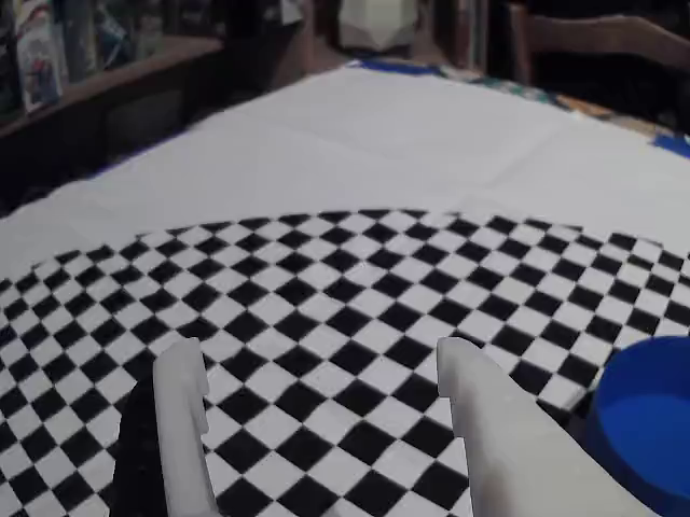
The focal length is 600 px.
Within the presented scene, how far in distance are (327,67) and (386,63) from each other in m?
0.652

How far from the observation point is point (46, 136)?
1014 millimetres

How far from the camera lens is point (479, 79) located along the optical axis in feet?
2.278

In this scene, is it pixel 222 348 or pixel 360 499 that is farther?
pixel 222 348

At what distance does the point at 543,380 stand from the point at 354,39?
117.8 centimetres

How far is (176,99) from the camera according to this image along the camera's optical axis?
1.241 m

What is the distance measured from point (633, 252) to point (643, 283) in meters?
0.036

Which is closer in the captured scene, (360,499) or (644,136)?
(360,499)

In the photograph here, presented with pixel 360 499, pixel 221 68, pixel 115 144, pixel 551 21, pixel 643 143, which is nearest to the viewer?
pixel 360 499

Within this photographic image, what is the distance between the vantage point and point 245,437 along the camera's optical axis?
10.09 inches

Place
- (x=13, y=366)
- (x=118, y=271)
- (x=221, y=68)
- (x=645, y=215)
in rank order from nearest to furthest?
(x=13, y=366) < (x=118, y=271) < (x=645, y=215) < (x=221, y=68)

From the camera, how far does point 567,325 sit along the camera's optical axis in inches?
12.64

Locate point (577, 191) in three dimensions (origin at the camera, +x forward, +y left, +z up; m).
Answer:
(0.454, -0.152, 0.051)

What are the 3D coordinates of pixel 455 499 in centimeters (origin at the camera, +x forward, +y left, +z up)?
(22.9, -2.9, -10.3)

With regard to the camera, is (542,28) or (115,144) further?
(115,144)

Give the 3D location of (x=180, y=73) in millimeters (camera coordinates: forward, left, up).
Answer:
(1227, 476, 414)

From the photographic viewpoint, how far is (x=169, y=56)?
3.120 feet

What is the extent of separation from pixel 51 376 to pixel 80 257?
124 millimetres

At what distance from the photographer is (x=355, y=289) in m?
0.349

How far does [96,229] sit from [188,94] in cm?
95.2

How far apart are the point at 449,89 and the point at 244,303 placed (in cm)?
41.3

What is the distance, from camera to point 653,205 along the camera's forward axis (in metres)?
0.436

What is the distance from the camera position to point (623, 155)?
1.691 feet
